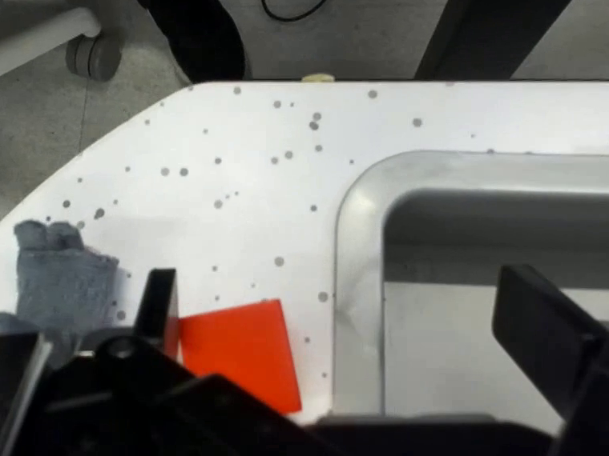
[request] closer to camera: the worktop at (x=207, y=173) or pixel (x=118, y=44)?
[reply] I'd say the worktop at (x=207, y=173).
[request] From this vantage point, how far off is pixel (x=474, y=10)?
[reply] Somewhere near 515 mm.
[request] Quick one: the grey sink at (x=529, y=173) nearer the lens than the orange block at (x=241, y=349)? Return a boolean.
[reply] False
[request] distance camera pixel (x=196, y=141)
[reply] Depth: 199 mm.
